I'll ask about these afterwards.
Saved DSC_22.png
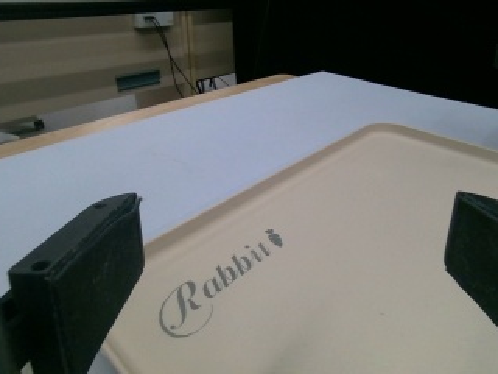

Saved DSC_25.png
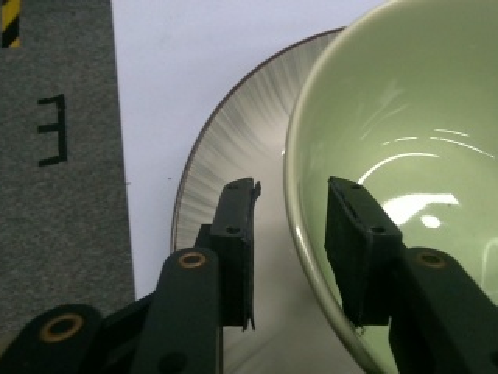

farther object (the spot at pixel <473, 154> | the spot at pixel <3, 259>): The spot at pixel <3, 259>
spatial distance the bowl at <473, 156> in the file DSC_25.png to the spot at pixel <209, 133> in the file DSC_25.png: 0.11 m
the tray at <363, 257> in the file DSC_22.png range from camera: 0.22 m
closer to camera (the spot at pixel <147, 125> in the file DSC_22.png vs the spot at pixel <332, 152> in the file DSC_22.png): The spot at pixel <332, 152> in the file DSC_22.png
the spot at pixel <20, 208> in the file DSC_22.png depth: 0.27 m
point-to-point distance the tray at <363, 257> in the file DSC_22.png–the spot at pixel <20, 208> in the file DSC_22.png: 0.26 m
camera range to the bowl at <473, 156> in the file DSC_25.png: 0.14 m
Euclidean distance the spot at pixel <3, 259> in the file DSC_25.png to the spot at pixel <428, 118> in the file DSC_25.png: 0.98 m
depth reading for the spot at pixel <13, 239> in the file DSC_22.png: 0.24 m
